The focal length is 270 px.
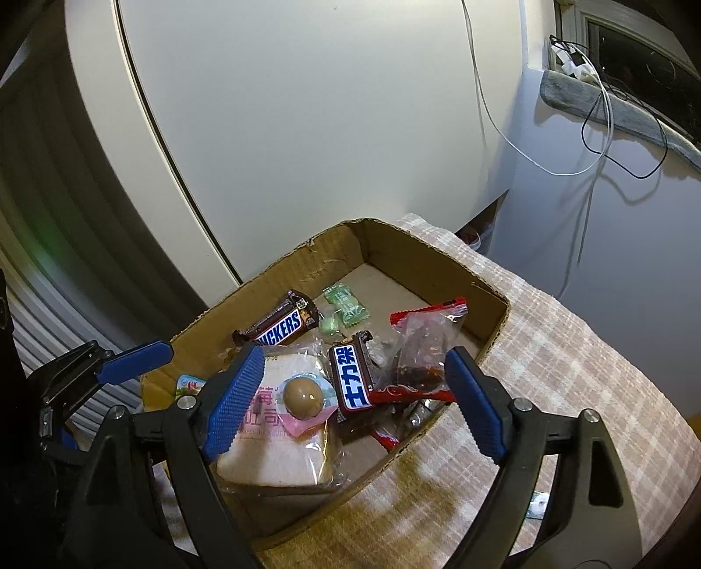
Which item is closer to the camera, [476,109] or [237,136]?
[237,136]

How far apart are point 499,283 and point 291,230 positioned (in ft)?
0.715

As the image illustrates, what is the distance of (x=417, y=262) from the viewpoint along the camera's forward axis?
23.1 cm

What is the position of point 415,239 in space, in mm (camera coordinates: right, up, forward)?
(52, 30, 218)

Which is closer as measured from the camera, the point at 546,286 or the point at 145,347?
the point at 145,347

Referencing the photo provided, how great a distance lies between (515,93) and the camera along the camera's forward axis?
0.370 meters

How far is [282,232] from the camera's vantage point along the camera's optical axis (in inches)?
10.08

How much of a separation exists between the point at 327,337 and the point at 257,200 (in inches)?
5.36

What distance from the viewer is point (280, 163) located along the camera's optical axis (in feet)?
0.700

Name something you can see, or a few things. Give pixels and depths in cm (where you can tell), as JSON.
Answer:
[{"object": "checked cloth", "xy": [569, 350], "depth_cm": 18.1}, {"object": "cardboard box", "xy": [482, 315], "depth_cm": 19.1}, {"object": "pink-edged clear pack", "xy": [304, 398]}]

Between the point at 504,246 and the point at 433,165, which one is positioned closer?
the point at 433,165

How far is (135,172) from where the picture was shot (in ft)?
0.430

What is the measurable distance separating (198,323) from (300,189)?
152 mm

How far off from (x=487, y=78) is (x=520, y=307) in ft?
1.188

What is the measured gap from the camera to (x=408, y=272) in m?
0.247

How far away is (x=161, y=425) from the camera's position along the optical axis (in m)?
0.056

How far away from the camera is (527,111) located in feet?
1.334

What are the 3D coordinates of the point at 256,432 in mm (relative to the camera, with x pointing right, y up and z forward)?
(-65, -106, 152)
